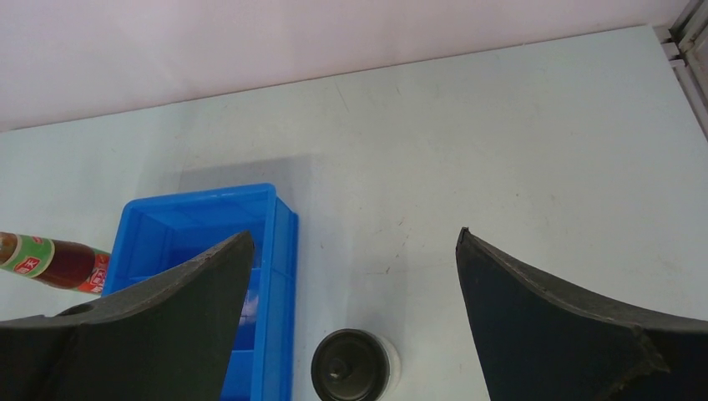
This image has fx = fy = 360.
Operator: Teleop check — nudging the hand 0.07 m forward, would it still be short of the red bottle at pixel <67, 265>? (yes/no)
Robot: Yes
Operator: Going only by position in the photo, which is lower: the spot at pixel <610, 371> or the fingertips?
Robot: The spot at pixel <610, 371>
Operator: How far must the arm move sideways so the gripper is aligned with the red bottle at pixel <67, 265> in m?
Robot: Left: 0.31 m
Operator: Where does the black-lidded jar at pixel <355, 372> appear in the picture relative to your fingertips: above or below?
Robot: Below
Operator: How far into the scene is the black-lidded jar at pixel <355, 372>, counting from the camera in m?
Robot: 0.28 m
